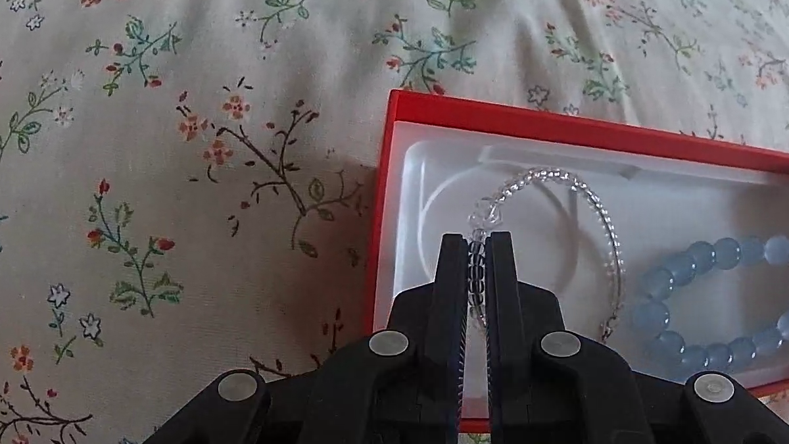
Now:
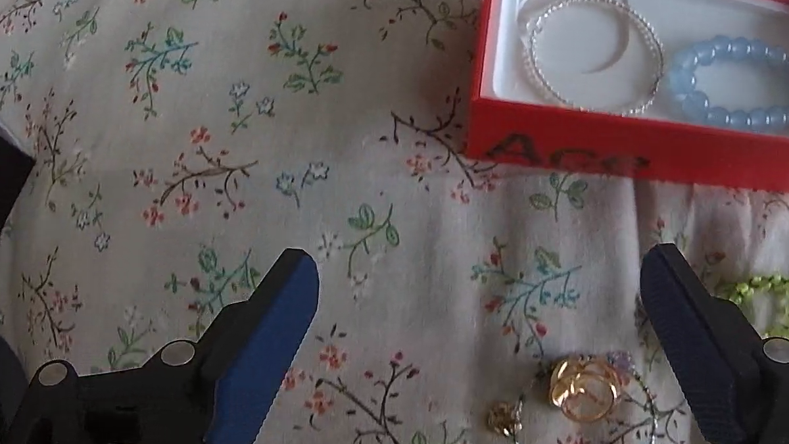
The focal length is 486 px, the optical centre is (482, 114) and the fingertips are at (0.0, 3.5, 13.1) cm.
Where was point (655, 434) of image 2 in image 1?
out of view
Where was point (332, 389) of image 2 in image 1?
out of view
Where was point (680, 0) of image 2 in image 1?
[645, 185]
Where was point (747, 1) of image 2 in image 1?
[726, 177]
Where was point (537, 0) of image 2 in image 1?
[451, 196]
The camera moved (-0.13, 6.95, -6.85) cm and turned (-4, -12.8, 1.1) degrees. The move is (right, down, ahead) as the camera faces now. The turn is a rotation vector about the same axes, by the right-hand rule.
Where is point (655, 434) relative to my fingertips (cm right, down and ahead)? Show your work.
In image 1: out of view, so can't triangulate
Estimated depth: about 16.4 cm
Right of the camera: about 7.3 cm
Down from the camera: about 13.6 cm
Offset = (right, down, depth) - fingertips = (7.3, 13.6, 16.4) - (0.0, 3.5, 13.1) = (7.3, 10.1, 3.3) cm
Would the fingertips close on that exact spot? no
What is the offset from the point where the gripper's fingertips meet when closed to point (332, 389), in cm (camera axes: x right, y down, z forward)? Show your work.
In image 1: out of view, so can't triangulate
Estimated depth: about 16.2 cm
Right of the camera: about -5.9 cm
Down from the camera: about 10.8 cm
Offset = (right, down, depth) - fingertips = (-5.9, 10.8, 16.2) - (0.0, 3.5, 13.1) = (-5.9, 7.3, 3.1) cm
Would the fingertips close on that exact spot? no
